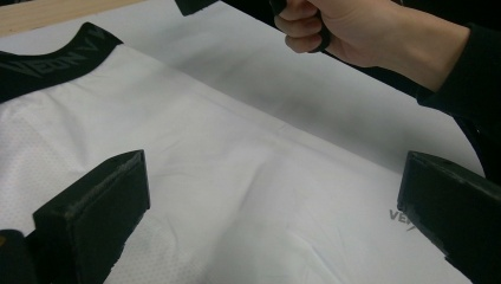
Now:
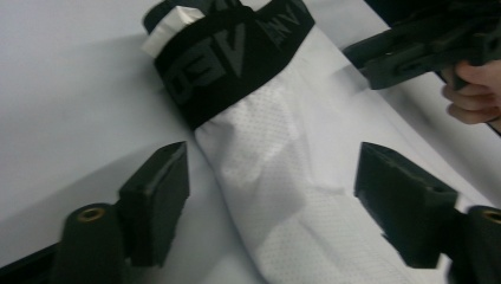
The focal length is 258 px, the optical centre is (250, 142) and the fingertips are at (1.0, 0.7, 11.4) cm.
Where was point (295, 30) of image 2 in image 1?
[93, 55]
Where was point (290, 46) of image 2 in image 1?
[75, 70]
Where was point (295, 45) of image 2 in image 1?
[89, 67]
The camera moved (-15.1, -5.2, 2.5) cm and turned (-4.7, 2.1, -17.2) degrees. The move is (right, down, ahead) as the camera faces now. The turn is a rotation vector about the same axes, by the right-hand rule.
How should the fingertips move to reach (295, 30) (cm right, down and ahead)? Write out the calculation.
Match in image 1: (93, 55)
Lens distortion: small
Without the rotation = (93, 55) rotated by (4.7, -2.1, 17.2) degrees = (112, -19)
Shift in x = 112 - 295 = -183 px
Pixels from centre = 112 - 250 = -138 px
Depth = (focal length * move right - pixels from centre * move ahead) / shift = (258 * (-15.1) - (-138) * 2.5) / (-183) = (-3895.8 - (-345)) / (-183) = -3550.8 / (-183) = 19.4 cm
Right of the camera = (x - centre x) * depth / focal length = (295 - 250) * 19.4 / 258 = 3.4 cm
Down from the camera = (y - centre y) * depth / focal length = (30 - 142) * 19.4 / 258 = -8.4 cm
Offset = (right, down, depth) - fingertips = (3.4, -8.4, 19.4) - (1.0, 0.7, 11.4) = (2.4, -9.1, 8.0) cm
Between the fingers? no
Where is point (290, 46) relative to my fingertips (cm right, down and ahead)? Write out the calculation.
Match in image 1: (75, 70)
Lens distortion: small
Without the rotation = (75, 70) rotated by (4.7, -2.1, 17.2) degrees = (89, -9)
Shift in x = 89 - 290 = -201 px
Pixels from centre = 89 - 250 = -161 px
Depth = (focal length * move right - pixels from centre * move ahead) / shift = (258 * (-15.1) - (-161) * 2.5) / (-201) = (-3895.8 - (-402.5)) / (-201) = -3493.3 / (-201) = 17.4 cm
Right of the camera = (x - centre x) * depth / focal length = (290 - 250) * 17.4 / 258 = 2.7 cm
Down from the camera = (y - centre y) * depth / focal length = (46 - 142) * 17.4 / 258 = -6.5 cm
Offset = (right, down, depth) - fingertips = (2.7, -6.5, 17.4) - (1.0, 0.7, 11.4) = (1.7, -7.2, 6.0) cm
Between the fingers? no
